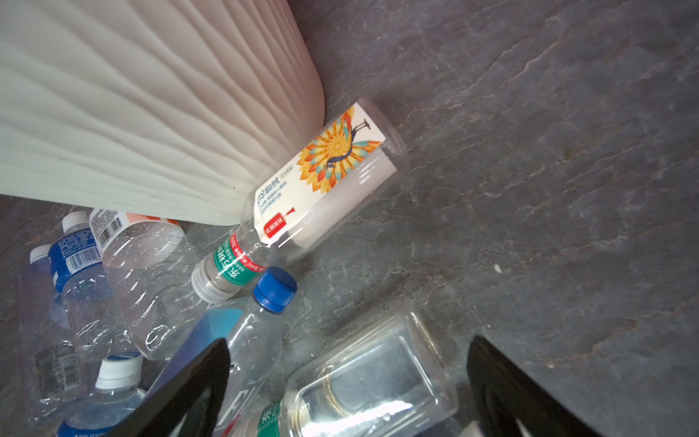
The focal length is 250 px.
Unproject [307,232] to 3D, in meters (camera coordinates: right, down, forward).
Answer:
(-0.029, 0.015, 0.187)

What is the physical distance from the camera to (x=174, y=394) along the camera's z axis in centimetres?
6.8

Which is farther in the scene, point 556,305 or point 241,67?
point 556,305

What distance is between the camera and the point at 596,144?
18.4 cm

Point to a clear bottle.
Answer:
(370,381)

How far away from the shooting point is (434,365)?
0.138 m

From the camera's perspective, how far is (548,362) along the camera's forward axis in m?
0.166

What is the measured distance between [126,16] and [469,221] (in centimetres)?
22.6

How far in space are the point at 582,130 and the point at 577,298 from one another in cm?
11.9

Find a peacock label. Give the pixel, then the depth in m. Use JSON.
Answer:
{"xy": [325, 181], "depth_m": 0.173}

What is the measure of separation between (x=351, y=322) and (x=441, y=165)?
0.490ft

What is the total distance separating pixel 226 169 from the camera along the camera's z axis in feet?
0.581

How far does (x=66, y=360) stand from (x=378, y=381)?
1.058 ft

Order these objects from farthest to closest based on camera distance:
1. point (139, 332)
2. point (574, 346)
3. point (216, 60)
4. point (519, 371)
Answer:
point (139, 332) → point (574, 346) → point (216, 60) → point (519, 371)

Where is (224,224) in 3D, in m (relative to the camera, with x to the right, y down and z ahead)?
(-0.127, 0.012, 0.259)

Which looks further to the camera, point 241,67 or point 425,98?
point 425,98

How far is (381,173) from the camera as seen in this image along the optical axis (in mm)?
176

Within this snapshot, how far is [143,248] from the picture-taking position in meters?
0.222

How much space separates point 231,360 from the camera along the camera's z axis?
169 millimetres
